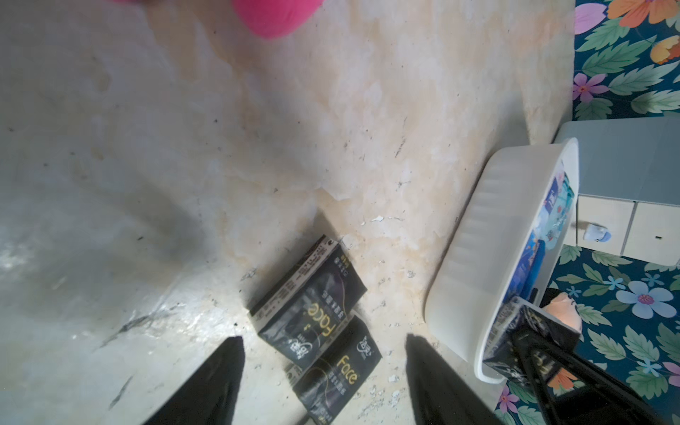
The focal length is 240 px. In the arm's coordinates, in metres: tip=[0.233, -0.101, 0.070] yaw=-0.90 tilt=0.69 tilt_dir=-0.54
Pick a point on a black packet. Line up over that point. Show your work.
Black packet: pixel (298, 315)
Where the gripper would land: (284, 300)
Error right in the picture ≈ 0.006 m
Error up in the picture ≈ -0.009 m
Picture right, in the arm's axes = (cos(yaw), sin(yaw)) = (cos(-0.90), sin(-0.90)) = (0.622, -0.783)
Picture up, in the arm's axes = (-sin(yaw), cos(yaw)) = (0.783, 0.622)
Move = error right × picture right + error up × picture up = 0.006 × (0.622, -0.783) + (-0.009) × (0.783, 0.622) = (-0.003, -0.010) m
Goal = tip + move = (0.233, -0.101) + (-0.003, -0.010) = (0.230, -0.111) m
Length of the move = √((-0.003)² + (-0.010)²) = 0.010 m
Lined up to begin with (within 0.02 m)? 0.010 < 0.02, so yes
